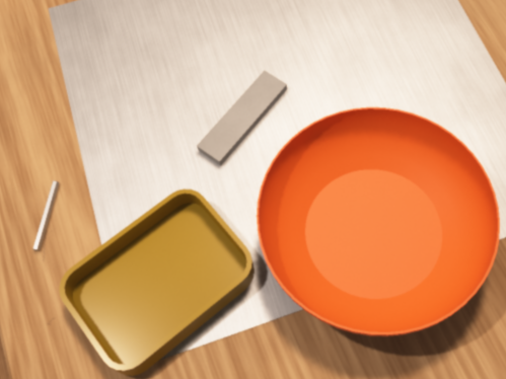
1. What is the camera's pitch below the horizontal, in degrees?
around 66°
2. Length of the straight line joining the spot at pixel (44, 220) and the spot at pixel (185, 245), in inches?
around 3.4 inches
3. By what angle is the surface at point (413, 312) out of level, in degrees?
around 38°
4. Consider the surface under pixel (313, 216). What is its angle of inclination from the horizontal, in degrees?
around 0°
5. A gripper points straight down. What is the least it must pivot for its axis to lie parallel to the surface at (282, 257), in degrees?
around 47°
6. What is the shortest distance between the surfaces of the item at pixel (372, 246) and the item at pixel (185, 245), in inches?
around 0.4 inches
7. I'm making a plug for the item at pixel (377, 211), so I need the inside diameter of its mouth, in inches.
around 5.1 inches
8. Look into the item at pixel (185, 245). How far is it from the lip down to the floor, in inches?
around 0.6 inches
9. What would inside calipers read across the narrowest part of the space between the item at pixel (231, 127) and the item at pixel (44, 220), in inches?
around 3.4 inches
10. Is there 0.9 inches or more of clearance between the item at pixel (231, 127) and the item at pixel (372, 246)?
yes
